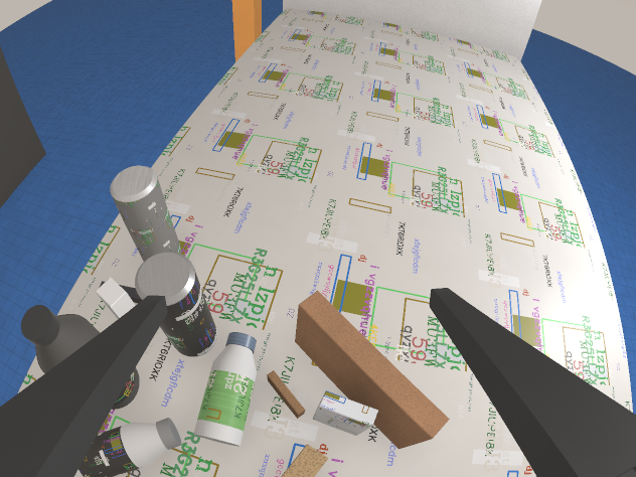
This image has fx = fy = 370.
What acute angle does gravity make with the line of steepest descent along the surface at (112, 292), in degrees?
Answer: 90
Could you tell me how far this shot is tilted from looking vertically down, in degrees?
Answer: 37
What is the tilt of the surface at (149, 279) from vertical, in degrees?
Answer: 90
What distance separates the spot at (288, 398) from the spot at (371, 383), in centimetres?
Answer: 9.2
